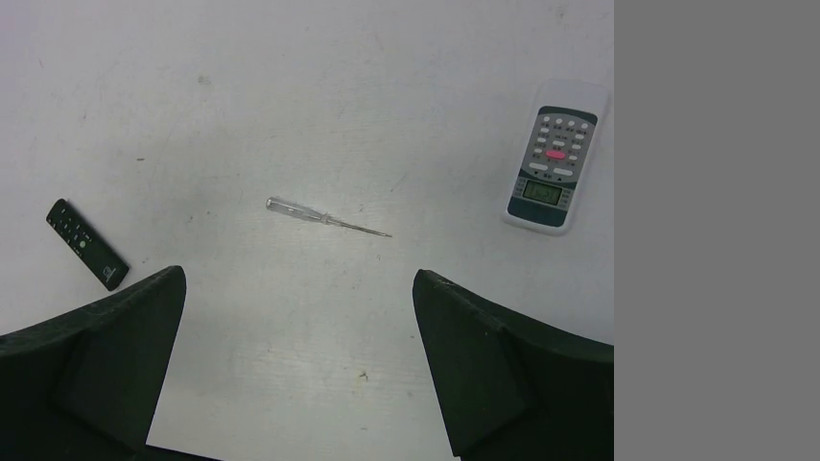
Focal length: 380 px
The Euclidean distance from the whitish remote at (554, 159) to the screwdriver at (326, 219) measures 21.2 cm.
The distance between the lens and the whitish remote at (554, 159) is 32.1 cm.
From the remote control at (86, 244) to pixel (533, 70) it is 53.8 cm.
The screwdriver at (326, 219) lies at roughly 39.7 cm from the camera.
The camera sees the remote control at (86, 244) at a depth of 48.2 cm.
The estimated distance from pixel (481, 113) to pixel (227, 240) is 29.5 cm.
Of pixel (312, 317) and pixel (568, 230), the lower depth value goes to pixel (568, 230).
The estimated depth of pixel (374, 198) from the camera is 38.3 cm.
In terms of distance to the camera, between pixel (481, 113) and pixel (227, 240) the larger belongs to pixel (227, 240).
